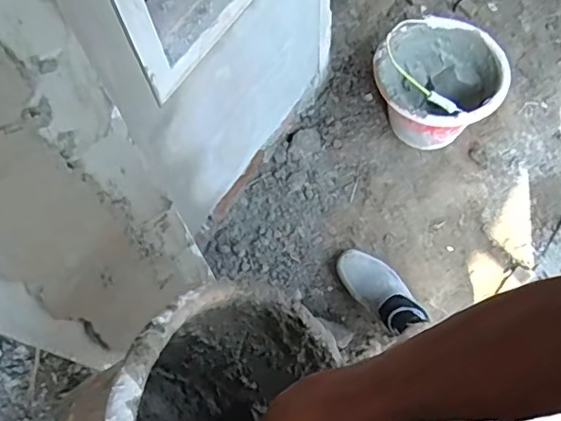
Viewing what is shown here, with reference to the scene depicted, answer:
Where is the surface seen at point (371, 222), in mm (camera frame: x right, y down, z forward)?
(214, 31, 1299)

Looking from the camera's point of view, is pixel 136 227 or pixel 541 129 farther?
pixel 541 129

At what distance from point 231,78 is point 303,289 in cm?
50.0

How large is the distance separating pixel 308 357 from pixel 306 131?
0.905m

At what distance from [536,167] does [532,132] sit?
98 millimetres

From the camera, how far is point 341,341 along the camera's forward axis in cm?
119.1

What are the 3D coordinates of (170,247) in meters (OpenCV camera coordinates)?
(-0.160, 0.057, 0.844)

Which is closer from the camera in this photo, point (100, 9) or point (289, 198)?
point (100, 9)

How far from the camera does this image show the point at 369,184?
1337 mm

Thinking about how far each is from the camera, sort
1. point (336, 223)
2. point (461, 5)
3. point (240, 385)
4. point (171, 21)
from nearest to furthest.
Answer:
point (240, 385)
point (171, 21)
point (336, 223)
point (461, 5)

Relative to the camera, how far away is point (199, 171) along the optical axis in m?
1.068

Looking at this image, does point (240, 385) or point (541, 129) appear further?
point (541, 129)

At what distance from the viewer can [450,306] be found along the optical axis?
1.236m

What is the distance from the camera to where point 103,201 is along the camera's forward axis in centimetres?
64.1

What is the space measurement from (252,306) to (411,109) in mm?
830

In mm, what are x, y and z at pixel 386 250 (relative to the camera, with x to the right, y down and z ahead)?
(246, 93, 1274)

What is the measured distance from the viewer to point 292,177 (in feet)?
4.377

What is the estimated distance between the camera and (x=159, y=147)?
906 mm

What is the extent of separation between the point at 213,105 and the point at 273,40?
178 millimetres

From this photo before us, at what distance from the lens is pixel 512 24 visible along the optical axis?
1.540 m

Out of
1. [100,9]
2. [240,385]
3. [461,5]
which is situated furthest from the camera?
[461,5]

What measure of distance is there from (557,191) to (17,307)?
119.0cm

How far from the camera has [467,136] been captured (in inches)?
54.63
